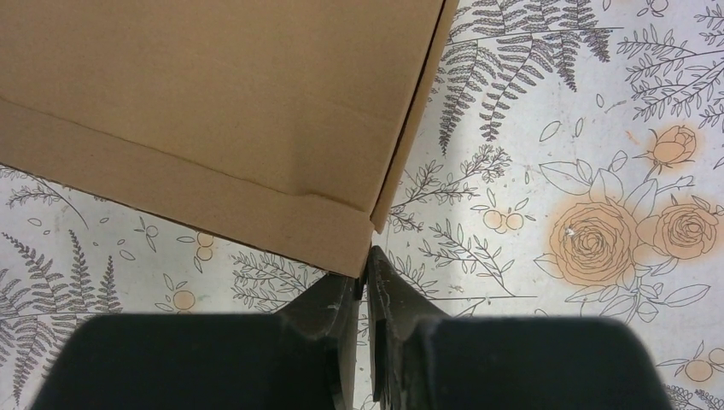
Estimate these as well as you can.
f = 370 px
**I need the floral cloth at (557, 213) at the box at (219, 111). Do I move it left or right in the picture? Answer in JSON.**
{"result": "left"}

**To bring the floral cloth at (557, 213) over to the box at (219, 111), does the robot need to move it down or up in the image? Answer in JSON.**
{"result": "up"}

